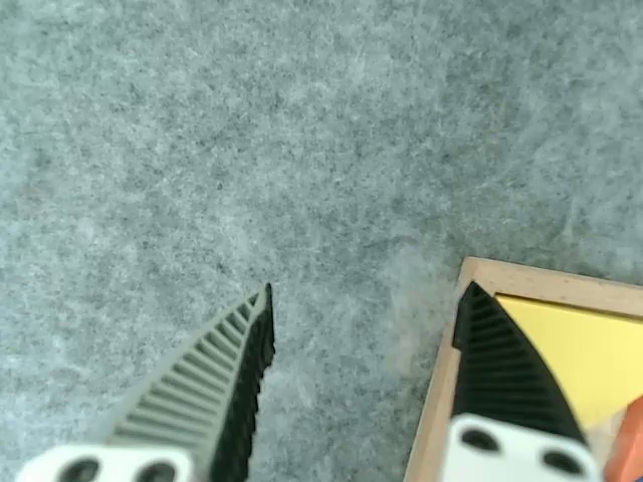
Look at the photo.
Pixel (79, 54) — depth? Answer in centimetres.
approx. 13.2cm
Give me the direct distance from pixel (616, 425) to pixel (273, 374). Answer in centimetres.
approx. 14.1cm
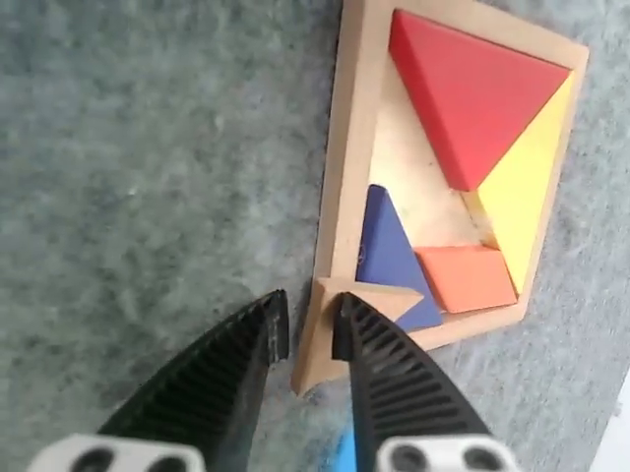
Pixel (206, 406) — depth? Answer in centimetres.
approx. 8.4cm
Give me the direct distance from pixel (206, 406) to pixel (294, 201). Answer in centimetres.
approx. 5.9cm
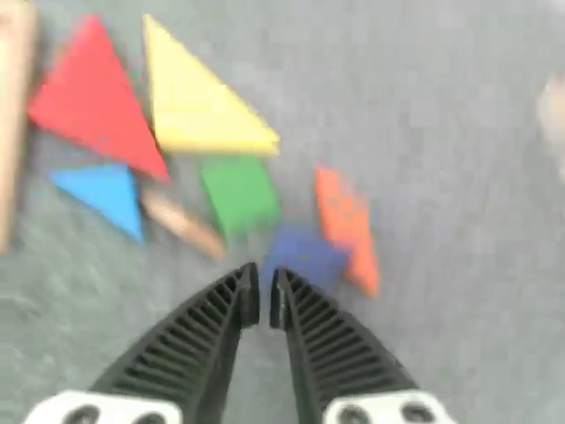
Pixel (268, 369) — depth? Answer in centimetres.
approx. 19.6cm
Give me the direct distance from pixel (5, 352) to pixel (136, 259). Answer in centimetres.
approx. 6.2cm
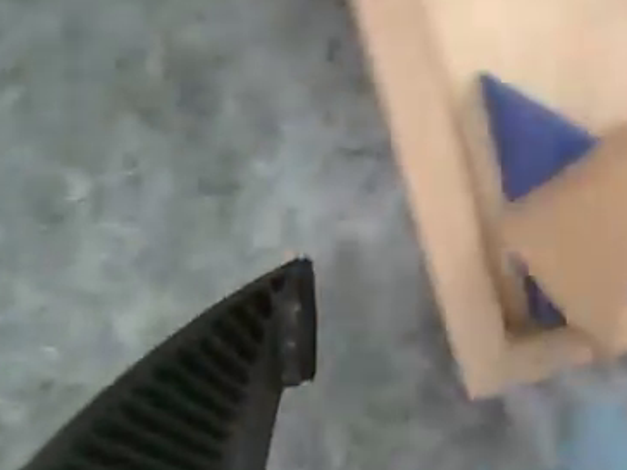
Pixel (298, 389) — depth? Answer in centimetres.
approx. 14.9cm
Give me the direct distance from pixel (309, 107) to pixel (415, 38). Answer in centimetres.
approx. 2.2cm
